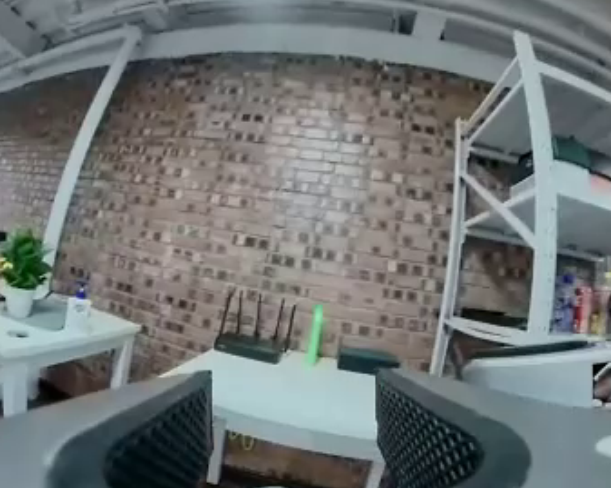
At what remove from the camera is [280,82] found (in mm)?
1418

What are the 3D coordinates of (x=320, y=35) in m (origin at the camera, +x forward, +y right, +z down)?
(1.442, 0.094, -1.279)

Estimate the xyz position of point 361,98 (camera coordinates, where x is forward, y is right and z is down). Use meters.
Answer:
(1.358, 0.303, -0.779)

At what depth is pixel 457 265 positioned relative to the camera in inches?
44.48

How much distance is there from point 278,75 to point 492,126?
1150mm

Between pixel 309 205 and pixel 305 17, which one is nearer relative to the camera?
pixel 309 205

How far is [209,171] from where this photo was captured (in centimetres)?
136.8

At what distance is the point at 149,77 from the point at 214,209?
1.142 metres

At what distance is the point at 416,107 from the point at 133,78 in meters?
1.849

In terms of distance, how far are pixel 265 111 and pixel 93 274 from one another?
53.34 inches

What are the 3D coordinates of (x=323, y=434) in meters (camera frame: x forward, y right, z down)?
(0.593, 0.046, 0.467)

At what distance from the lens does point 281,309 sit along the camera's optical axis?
122.4cm

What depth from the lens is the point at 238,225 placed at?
130.7 cm

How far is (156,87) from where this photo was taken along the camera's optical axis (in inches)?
59.23

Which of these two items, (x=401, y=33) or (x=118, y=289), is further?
(x=401, y=33)

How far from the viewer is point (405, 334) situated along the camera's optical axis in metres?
1.162

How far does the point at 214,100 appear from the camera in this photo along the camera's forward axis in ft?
4.719

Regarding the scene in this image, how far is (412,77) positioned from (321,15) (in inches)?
33.35

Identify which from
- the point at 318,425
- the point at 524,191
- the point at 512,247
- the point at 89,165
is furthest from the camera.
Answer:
the point at 89,165

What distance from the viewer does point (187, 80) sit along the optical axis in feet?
4.879

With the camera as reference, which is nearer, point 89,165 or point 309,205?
point 309,205

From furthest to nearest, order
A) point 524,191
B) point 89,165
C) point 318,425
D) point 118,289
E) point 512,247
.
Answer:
point 89,165, point 118,289, point 512,247, point 524,191, point 318,425

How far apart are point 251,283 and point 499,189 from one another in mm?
1329
